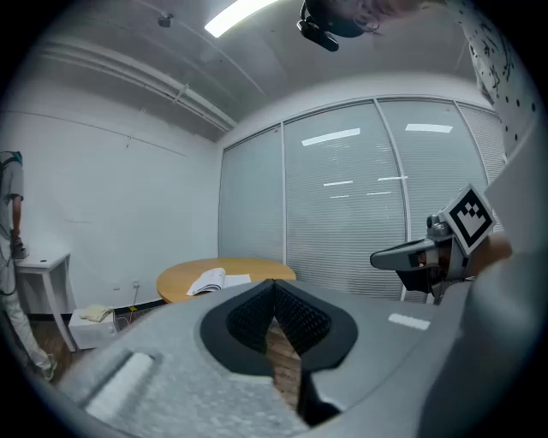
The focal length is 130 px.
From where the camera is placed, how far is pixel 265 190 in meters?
1.50

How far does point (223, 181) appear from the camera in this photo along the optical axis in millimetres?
1928

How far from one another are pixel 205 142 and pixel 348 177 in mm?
2379

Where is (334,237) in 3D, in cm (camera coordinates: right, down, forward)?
(54.2, 17.5, 107.4)

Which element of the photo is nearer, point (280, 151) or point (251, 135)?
point (280, 151)

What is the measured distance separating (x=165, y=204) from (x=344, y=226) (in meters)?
2.12

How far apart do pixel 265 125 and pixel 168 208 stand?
5.810ft

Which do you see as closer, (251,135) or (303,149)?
(303,149)

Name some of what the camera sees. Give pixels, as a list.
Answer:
- small white desk (38, 263)
- strip light (243, 14)

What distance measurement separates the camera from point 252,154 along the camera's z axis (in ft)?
5.50

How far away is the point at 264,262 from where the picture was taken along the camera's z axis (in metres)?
1.26

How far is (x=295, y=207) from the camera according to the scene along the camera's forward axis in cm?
129.0

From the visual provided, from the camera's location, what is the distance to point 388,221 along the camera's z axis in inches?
33.49

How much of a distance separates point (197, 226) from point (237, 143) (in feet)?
4.74

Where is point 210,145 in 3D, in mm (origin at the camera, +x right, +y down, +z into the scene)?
(-1178, -1352, 2104)

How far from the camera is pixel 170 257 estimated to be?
4.647ft

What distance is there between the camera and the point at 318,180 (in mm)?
1192

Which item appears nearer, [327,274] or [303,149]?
[327,274]
